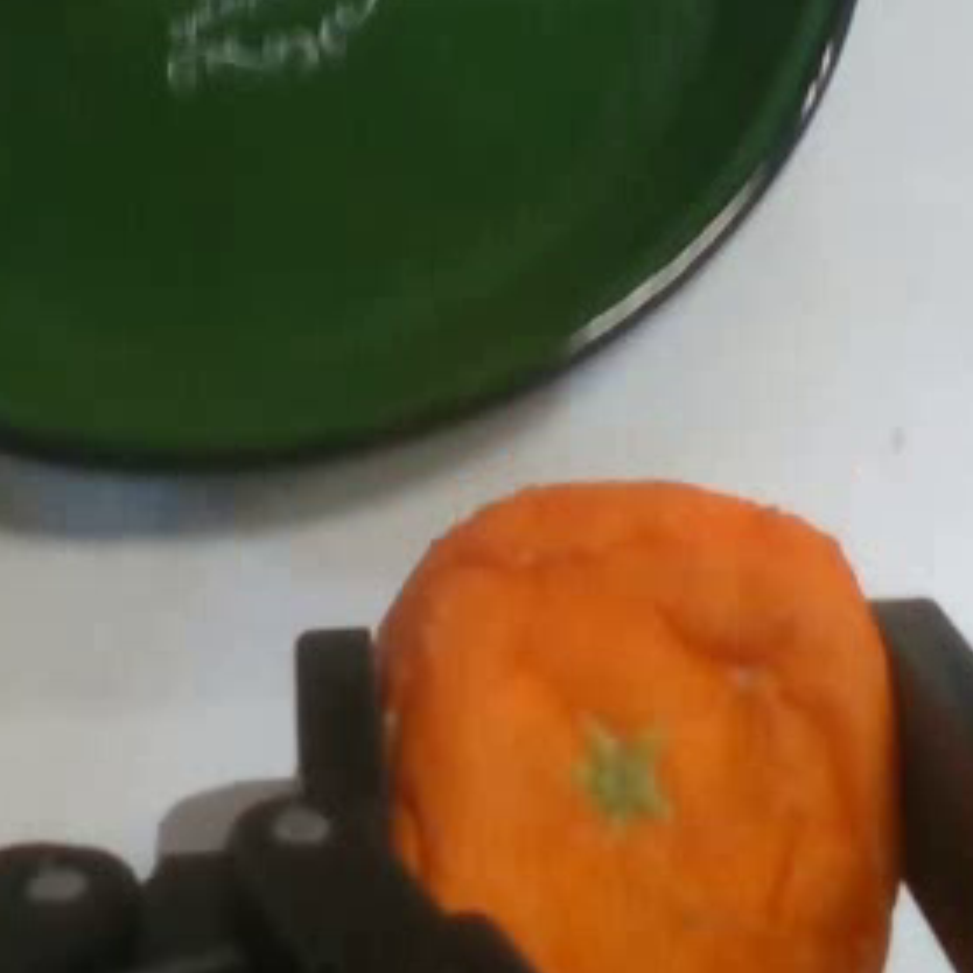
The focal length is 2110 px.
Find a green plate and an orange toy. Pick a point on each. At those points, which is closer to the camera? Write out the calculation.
Green plate: pixel (260, 134), depth ≈ 37.6 cm
Orange toy: pixel (635, 677), depth ≈ 16.7 cm
Comparison: 16.7 < 37.6
Closer: orange toy
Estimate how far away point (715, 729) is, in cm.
16.5
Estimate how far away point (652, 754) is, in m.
0.164
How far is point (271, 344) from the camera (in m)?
0.357
